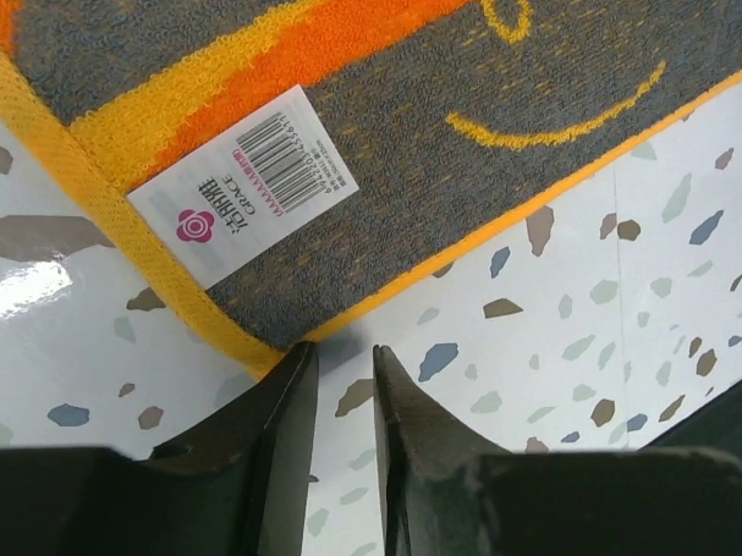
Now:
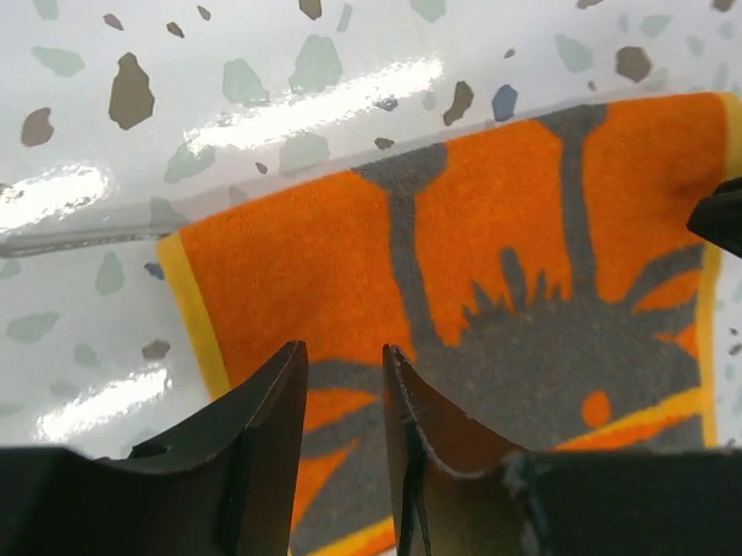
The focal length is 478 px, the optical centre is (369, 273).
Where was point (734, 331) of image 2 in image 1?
out of view
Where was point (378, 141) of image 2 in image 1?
out of view
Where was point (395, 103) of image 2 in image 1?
out of view
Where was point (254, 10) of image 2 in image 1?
out of view
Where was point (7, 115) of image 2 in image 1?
out of view
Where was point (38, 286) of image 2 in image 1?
out of view
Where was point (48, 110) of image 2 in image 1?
out of view
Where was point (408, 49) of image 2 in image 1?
out of view
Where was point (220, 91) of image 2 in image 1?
out of view
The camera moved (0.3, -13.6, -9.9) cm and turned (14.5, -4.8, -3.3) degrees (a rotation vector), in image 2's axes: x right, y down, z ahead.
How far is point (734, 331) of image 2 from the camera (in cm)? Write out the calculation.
Same point in image 1: out of view, so can't triangulate
Depth by eye ≈ 27.7 cm
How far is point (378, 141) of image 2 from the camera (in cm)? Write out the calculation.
Same point in image 1: out of view, so can't triangulate
Depth by eye ≈ 19.4 cm
